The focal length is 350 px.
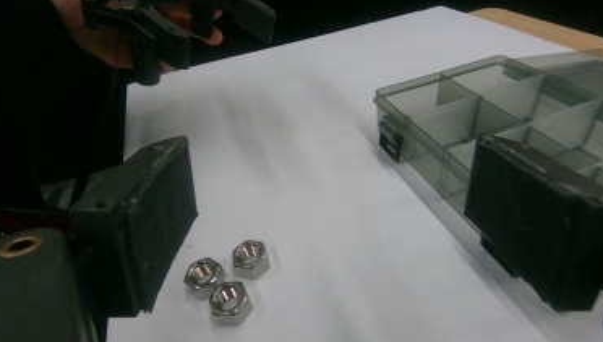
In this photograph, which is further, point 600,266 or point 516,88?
point 516,88

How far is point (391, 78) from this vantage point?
0.401 metres

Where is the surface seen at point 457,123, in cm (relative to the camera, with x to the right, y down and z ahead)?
(12.4, -3.7, 27.7)

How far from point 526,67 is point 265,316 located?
28.6cm

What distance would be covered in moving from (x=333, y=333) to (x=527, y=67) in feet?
0.875

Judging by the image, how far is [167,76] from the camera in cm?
50.1

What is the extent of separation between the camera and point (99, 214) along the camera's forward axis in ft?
0.209

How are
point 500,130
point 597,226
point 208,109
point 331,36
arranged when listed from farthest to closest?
point 331,36 → point 208,109 → point 500,130 → point 597,226

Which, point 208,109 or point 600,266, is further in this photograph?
point 208,109

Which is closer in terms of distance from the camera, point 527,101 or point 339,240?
point 339,240

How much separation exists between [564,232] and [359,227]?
0.175m

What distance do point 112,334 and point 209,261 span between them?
0.217 feet

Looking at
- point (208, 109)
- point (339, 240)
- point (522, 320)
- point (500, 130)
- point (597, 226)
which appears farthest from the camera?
point (208, 109)

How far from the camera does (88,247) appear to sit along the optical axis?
0.067m

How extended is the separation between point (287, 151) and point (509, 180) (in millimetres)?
246

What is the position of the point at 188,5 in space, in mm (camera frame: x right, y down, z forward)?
(-91, -134, 283)

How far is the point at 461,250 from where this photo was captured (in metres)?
0.211

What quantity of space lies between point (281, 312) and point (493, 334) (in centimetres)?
10.9

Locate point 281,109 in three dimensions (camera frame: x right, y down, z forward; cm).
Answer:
(-2.2, -6.6, 37.8)

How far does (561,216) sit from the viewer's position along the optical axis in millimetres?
65

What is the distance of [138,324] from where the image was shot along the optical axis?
205 millimetres

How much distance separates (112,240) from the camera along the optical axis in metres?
0.065

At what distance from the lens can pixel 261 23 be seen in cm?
27.0
